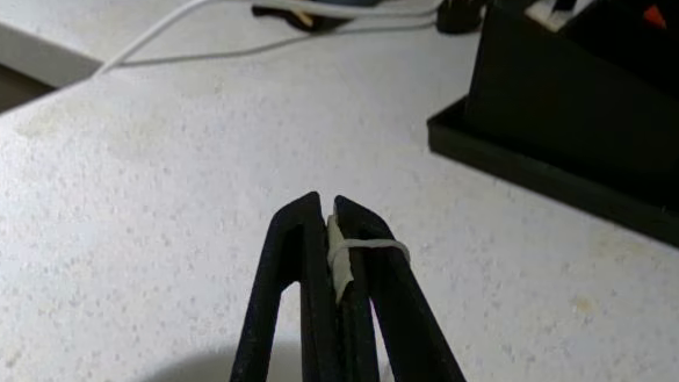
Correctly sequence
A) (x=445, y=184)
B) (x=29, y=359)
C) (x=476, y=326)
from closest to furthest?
1. (x=29, y=359)
2. (x=476, y=326)
3. (x=445, y=184)

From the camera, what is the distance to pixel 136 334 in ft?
1.006

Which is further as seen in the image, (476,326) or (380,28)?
(380,28)

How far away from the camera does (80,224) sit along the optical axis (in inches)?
14.54

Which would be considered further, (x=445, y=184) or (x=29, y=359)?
(x=445, y=184)

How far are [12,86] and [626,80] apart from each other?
503 mm

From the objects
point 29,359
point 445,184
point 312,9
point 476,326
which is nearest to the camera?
point 29,359

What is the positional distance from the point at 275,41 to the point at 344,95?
0.101 metres

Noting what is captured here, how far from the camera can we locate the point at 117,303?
1.057ft

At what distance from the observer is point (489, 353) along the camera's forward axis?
1.045 feet

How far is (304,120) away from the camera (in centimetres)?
48.0

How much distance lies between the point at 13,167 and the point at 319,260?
347 millimetres

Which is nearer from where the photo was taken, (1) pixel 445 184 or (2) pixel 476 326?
(2) pixel 476 326

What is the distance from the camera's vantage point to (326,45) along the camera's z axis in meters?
0.585

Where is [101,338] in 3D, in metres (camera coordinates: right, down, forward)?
(-0.099, 0.062, 0.303)

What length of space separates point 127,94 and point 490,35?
23.3 centimetres

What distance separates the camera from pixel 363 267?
0.108m

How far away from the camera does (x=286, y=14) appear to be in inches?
24.37

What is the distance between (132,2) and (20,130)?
0.233 meters

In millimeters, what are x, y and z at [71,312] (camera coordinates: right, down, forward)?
(-117, 53, 315)

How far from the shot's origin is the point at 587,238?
15.59 inches

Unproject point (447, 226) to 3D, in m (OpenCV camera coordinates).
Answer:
(0.054, 0.019, 0.396)

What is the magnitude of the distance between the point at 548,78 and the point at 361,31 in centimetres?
23.8
